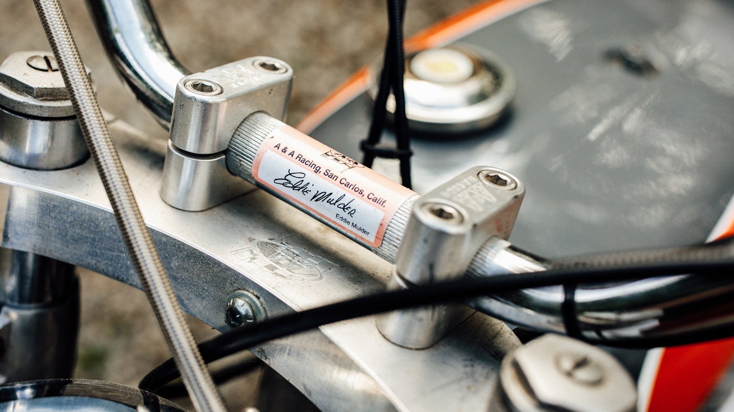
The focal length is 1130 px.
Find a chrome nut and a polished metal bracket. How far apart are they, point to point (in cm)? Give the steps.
Chrome nut: at (571, 391), depth ≈ 33.7 cm
Polished metal bracket: at (448, 247), depth ≈ 38.3 cm
Gap across the image ≈ 5.1 cm
Depth gap = 38.3 - 33.7 = 4.6 cm
Straight-line distance = √(gap across the image² + depth gap²) = √(5.1² + 4.6²) = 6.9 cm
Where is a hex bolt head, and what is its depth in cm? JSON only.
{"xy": [31, 85], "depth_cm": 45.0}
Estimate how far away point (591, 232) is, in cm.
59.9
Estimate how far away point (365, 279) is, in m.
0.441
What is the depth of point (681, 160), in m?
0.674
